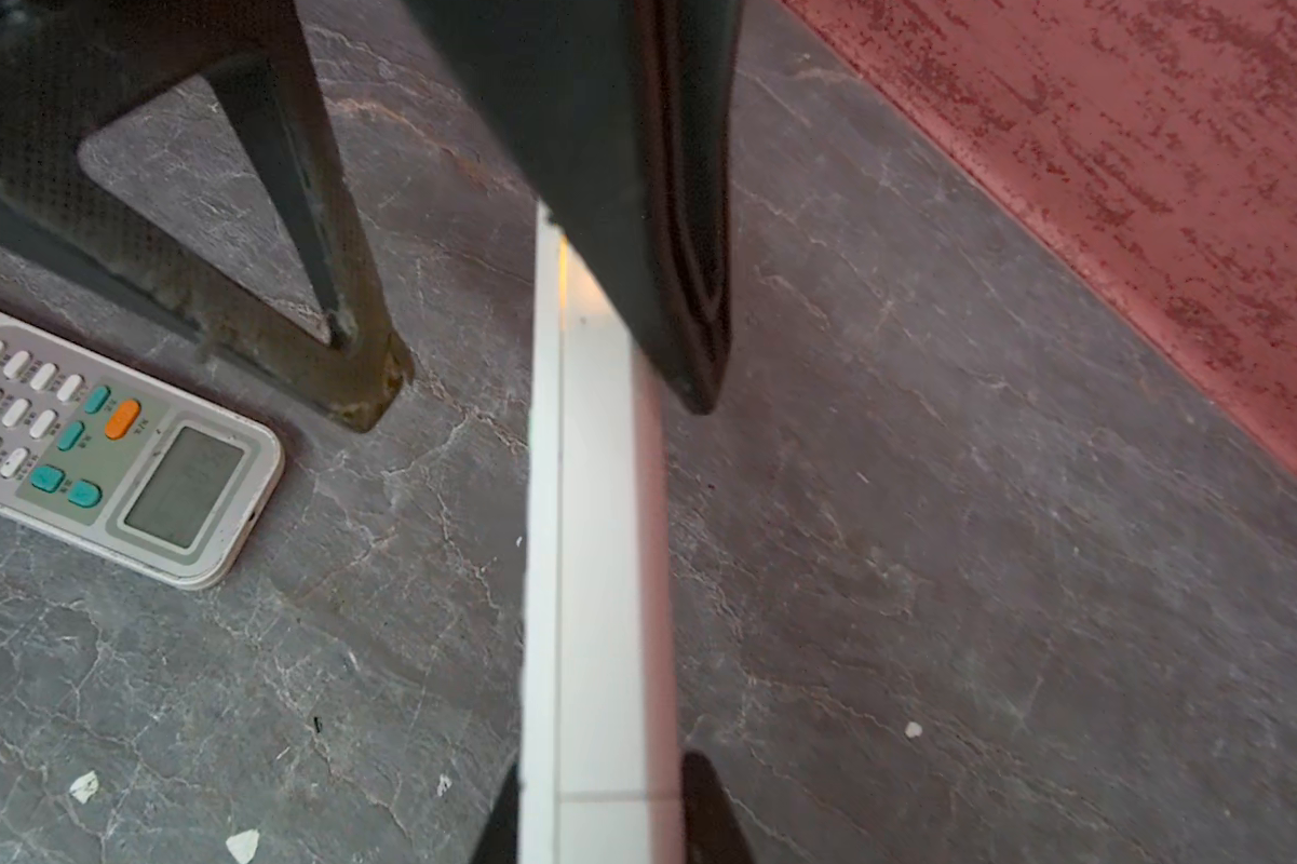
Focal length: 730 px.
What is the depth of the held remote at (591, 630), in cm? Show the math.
True size ~ 1.6 cm
Endpoints: (525, 633), (672, 628)
Apparent size = sqrt((672 - 525)**2 + (633 - 628)**2) = 147 px
Distance from the camera = focal length * true size / apparent size = 730 * 1.6 / 147 = 7.9 cm
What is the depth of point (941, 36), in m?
0.443
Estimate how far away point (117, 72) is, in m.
0.100
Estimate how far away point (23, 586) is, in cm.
23.1
